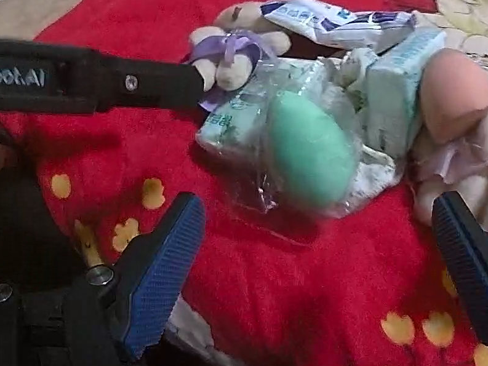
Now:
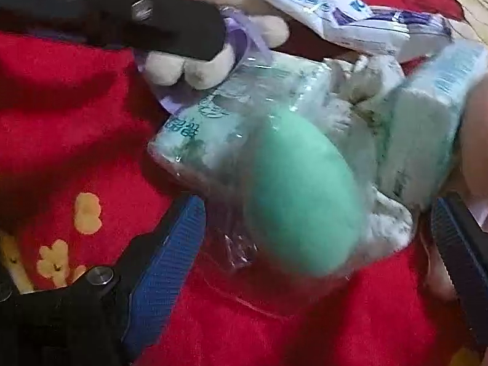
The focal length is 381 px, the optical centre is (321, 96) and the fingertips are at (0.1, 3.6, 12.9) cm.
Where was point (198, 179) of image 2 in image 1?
[234, 153]
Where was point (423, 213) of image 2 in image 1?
[404, 161]
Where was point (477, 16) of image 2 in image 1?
[450, 6]
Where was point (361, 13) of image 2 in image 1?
[346, 19]
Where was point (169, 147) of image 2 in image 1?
[212, 135]
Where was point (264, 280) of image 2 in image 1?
[288, 215]
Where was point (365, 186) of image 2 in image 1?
[353, 142]
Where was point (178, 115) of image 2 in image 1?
[215, 112]
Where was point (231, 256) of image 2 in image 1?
[263, 201]
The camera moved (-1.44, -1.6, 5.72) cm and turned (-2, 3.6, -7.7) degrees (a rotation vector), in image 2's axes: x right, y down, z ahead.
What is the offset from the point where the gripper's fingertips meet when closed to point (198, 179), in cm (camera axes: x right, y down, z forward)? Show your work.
Match in image 1: (234, 153)
Lens distortion: too large to triangulate
Depth by eye: about 14.0 cm
Right of the camera: about -4.8 cm
Down from the camera: about 3.2 cm
Offset = (right, down, depth) - fingertips = (-4.8, 3.2, 14.0) - (0.1, 3.6, 12.9) = (-4.9, -0.4, 1.1) cm
Between the fingers? maybe
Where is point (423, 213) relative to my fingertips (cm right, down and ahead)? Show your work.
Match in image 1: (404, 161)
Lens distortion: too large to triangulate
Depth by eye: about 15.2 cm
Right of the camera: about 4.3 cm
Down from the camera: about 5.0 cm
Offset = (right, down, depth) - fingertips = (4.3, 5.0, 15.2) - (0.1, 3.6, 12.9) = (4.2, 1.4, 2.3) cm
Between the fingers? no
